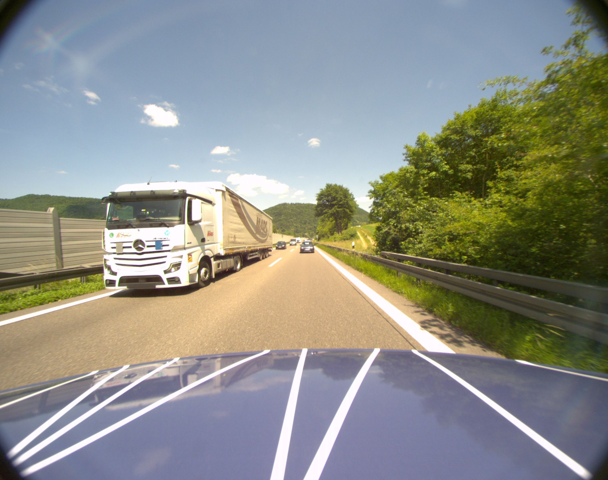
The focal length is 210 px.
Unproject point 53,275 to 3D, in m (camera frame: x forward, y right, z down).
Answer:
(6.83, -8.06, 1.04)

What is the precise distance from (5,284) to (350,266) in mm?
12149

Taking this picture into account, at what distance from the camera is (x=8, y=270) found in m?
6.88

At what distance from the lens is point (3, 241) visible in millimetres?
6773

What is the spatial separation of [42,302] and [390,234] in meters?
11.9

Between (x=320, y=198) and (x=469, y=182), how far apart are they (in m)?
43.3

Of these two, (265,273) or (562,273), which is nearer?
(562,273)

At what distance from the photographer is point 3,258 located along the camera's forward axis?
6775 mm

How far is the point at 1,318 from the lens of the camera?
4.97 m

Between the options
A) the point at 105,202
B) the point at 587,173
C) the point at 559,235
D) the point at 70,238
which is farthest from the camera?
the point at 70,238

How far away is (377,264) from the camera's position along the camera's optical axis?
9.17 metres

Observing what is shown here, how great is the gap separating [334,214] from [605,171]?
5433 centimetres

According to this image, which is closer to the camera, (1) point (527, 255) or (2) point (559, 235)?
(2) point (559, 235)

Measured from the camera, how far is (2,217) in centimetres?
675

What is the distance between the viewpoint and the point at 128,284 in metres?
6.23

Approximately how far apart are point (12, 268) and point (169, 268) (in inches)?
225

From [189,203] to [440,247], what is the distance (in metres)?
7.80

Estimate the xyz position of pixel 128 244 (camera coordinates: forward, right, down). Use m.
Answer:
(6.12, -5.05, 0.06)

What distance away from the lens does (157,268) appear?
610 cm

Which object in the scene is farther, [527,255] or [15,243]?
[15,243]

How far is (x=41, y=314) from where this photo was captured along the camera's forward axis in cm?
532

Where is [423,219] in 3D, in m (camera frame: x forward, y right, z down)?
(8.92, 4.95, -0.94)

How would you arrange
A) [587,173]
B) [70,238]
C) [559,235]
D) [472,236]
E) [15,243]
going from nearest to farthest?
[587,173], [559,235], [472,236], [15,243], [70,238]
